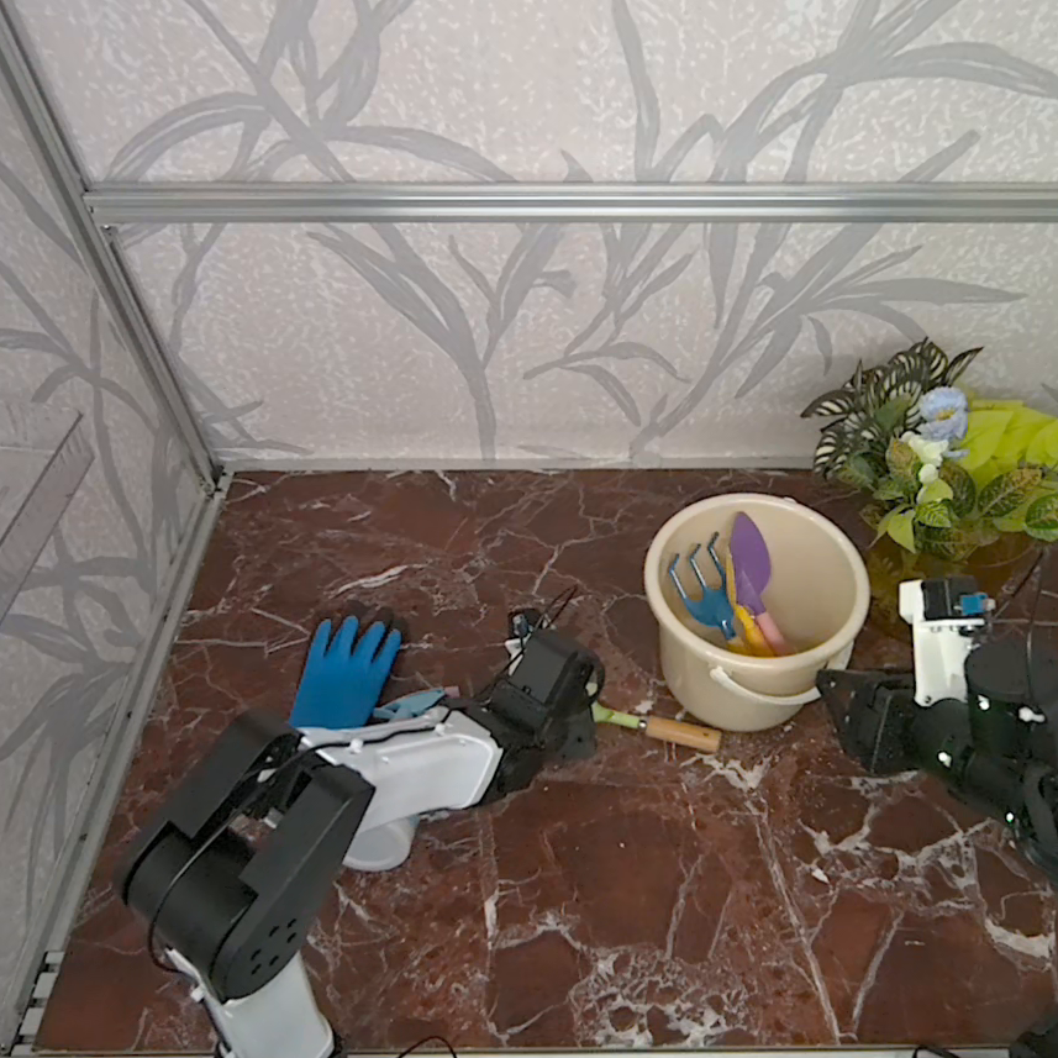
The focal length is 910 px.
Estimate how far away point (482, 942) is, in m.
0.841
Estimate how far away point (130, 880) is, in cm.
48.4
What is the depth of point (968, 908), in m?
0.864
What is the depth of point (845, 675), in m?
0.695
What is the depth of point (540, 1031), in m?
0.794
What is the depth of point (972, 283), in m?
1.070
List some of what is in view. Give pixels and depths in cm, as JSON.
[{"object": "potted green plant", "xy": [954, 477], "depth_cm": 92.2}]
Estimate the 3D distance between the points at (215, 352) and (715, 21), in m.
0.695
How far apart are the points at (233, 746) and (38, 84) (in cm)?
73.0
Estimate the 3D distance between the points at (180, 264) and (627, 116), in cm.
52.9
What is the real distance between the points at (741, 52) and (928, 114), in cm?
20.7
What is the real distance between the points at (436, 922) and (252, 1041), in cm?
30.0
